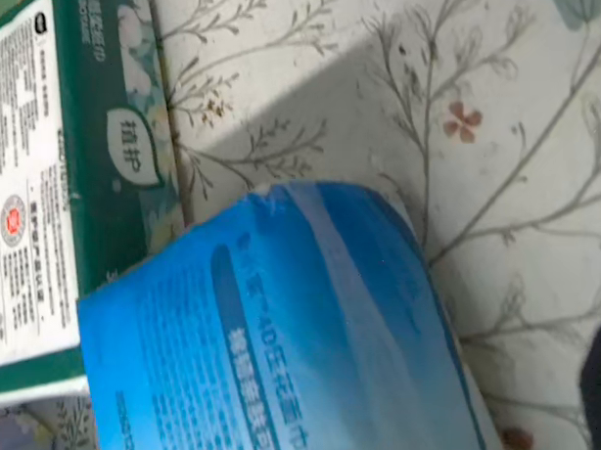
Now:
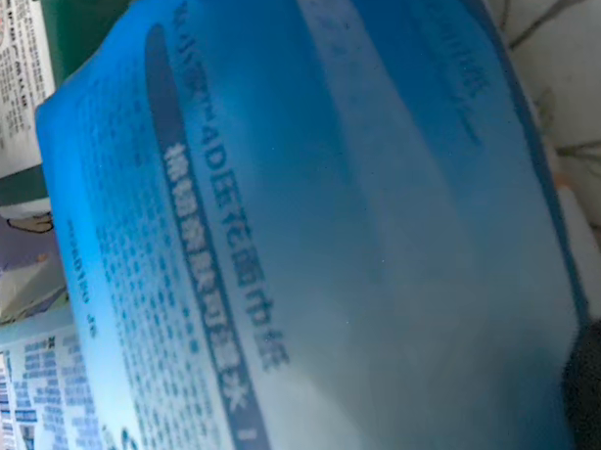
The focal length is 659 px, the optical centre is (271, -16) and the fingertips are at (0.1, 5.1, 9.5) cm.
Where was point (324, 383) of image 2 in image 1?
out of view
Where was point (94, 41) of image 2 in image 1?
[125, 249]
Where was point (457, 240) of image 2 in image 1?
[414, 392]
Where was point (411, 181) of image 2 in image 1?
[383, 356]
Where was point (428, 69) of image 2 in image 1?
[387, 283]
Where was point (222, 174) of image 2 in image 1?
[273, 349]
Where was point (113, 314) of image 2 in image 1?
out of view
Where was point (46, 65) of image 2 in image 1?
[70, 264]
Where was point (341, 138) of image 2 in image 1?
[343, 327]
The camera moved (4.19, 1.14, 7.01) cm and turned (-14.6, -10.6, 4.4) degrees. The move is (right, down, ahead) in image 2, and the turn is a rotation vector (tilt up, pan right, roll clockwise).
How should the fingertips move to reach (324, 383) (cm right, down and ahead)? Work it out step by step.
Match in image 1: out of view, so can't triangulate
Estimated depth: about 8.2 cm
Right of the camera: about 0.7 cm
Down from the camera: about 4.7 cm
From the fingertips = (right, down, depth) - fingertips = (0.7, 4.7, 8.2) - (0.1, 5.1, 9.5) = (0.6, -0.4, -1.3) cm
Between the fingers? yes
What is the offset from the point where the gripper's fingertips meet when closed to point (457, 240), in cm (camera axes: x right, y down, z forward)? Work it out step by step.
Match in image 1: (414, 392)
Lens distortion: small
Corrected for the turn = (414, 392) rotated by (14.6, 10.6, -4.4) degrees = (548, 188)
Parallax in x = 548 - 457 = 91 px
Pixels from centre = 548 - 271 = 277 px
Depth = (focal length * move right - pixels from centre * move ahead) / parallax = (659 * 4.19 - 277 * 7.01) / 91 = (2761.21 - 1941.77) / 91 = 819.44 / 91 = 9.0 cm
Right of the camera: about 2.6 cm
Down from the camera: about 3.3 cm
From the fingertips = (right, down, depth) - fingertips = (2.6, 3.3, 9.0) - (0.1, 5.1, 9.5) = (2.5, -1.8, -0.5) cm
Between the fingers? no
